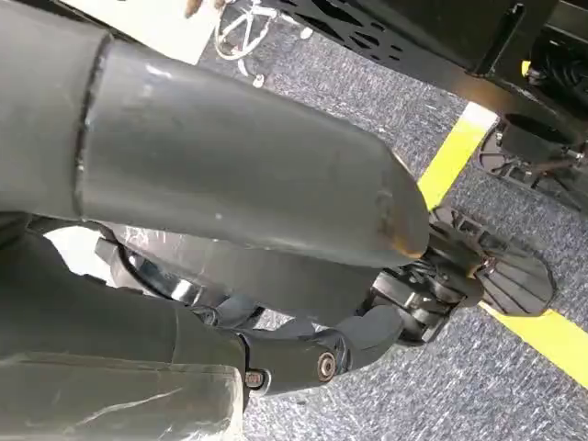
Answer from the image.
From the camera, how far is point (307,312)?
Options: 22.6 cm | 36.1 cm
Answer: 22.6 cm
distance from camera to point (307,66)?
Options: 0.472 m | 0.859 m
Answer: 0.859 m
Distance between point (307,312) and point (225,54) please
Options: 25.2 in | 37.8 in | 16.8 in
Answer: 37.8 in
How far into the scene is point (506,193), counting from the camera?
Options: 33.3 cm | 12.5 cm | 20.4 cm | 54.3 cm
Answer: 54.3 cm
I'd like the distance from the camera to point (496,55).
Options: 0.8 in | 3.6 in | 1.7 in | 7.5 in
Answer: 7.5 in
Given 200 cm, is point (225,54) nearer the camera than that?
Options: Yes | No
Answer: Yes
